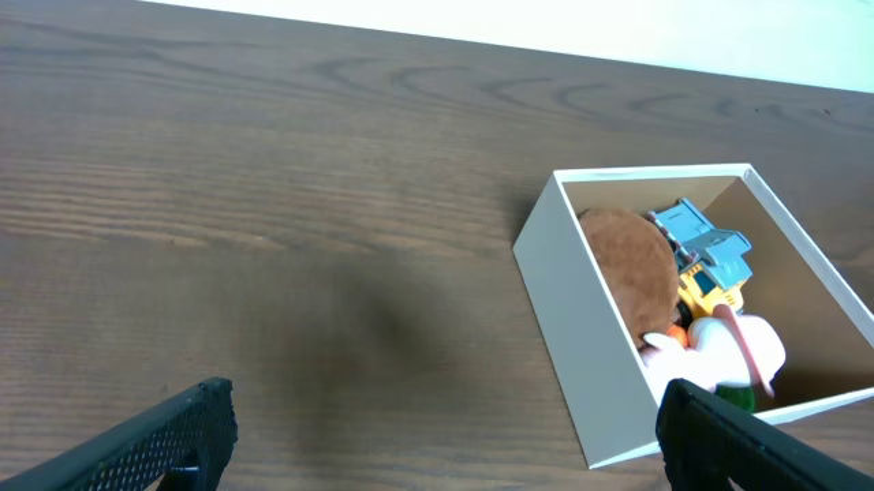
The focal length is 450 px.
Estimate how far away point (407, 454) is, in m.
0.290
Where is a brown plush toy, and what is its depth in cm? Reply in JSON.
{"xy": [630, 246], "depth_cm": 31.9}
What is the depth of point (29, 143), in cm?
37.9
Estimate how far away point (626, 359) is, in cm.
25.4
